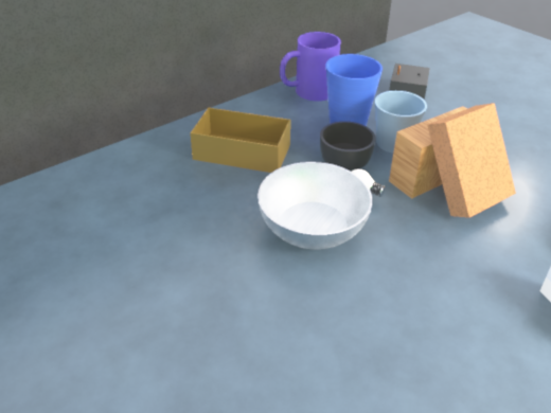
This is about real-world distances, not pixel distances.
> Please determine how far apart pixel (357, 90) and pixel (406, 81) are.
18.0 centimeters
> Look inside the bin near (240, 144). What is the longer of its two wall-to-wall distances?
13.2 centimeters
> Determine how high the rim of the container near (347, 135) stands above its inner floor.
3.6 centimeters
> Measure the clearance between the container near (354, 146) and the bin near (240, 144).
4.9 centimeters
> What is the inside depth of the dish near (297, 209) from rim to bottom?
4.9 centimeters
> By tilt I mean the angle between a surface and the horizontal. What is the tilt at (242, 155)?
90 deg
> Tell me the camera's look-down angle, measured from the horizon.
41 deg
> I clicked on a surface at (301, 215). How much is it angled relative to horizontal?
0 deg
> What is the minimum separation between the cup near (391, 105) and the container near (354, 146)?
1.4 centimeters
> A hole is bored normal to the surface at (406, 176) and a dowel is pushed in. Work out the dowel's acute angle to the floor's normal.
90 deg
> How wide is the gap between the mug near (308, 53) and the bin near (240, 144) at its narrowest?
14.3 centimeters
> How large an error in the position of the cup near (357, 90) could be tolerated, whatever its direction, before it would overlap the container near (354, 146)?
2.1 centimeters
